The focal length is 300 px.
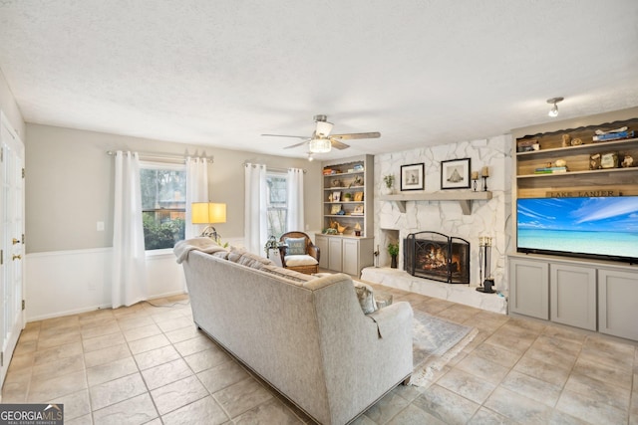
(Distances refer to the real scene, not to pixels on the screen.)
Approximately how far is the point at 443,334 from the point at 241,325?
2.26m

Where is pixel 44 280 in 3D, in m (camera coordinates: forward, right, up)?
(3.87, -3.53, -0.87)

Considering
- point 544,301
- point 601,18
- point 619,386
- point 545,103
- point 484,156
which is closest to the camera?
point 601,18

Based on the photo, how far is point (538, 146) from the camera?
12.7 feet

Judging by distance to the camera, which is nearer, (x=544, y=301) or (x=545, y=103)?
(x=545, y=103)

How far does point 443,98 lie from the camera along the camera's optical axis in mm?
2902

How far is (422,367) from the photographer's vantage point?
2.70 metres

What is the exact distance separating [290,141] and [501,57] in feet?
10.5

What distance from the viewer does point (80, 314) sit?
13.2 ft

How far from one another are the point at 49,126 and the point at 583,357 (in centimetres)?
662

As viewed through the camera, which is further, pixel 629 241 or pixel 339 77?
pixel 629 241

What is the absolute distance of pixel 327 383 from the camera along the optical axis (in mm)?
1774

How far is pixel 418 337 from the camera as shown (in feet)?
10.8

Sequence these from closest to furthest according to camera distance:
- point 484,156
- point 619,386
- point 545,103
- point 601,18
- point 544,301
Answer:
1. point 601,18
2. point 619,386
3. point 545,103
4. point 544,301
5. point 484,156

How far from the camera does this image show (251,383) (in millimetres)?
2455

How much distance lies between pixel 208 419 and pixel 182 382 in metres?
0.57

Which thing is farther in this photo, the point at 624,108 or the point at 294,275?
the point at 624,108

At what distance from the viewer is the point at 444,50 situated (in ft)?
6.65

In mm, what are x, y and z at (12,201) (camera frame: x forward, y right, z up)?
(2977, -3038, 109)

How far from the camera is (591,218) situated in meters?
3.44

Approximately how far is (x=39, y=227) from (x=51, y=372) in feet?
6.95

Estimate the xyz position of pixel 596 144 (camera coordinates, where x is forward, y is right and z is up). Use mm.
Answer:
(3475, 3212, 784)

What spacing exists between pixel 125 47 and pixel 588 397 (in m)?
4.20
